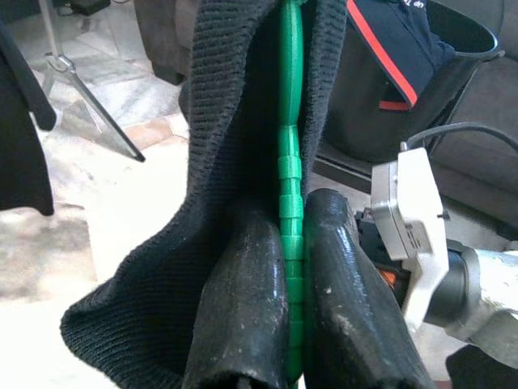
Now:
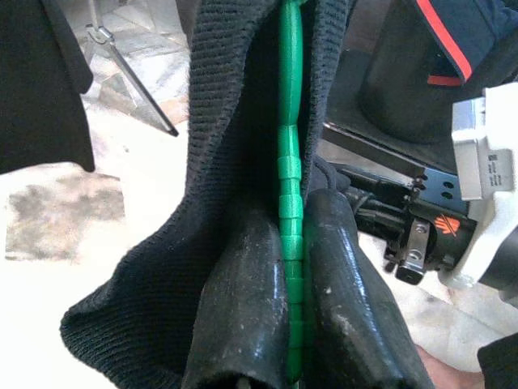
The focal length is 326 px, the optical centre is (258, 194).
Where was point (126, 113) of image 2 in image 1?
[90, 139]
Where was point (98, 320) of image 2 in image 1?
on the gripper
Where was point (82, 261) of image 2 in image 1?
[43, 297]
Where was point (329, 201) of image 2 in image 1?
on the gripper
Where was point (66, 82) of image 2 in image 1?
[23, 113]
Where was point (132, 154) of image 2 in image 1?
[98, 182]
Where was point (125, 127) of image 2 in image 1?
[89, 154]
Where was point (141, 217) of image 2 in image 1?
[107, 246]
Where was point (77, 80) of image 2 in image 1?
[35, 111]
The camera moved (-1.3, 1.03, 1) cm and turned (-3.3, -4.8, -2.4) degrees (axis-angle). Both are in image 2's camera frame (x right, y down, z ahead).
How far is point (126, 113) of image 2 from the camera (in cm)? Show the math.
Match in image 1: (90, 139)
Lens distortion: small
Corrected for the turn = (90, 139) rotated by (3.3, 4.8, 2.4) degrees = (124, 116)
Shift in y = 116 - 113 = 3 px, too small to triangulate
Depth: about 111.7 cm
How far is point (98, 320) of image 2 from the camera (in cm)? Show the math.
Match in image 1: it moves with the camera, so can't triangulate
Depth: about 7.3 cm
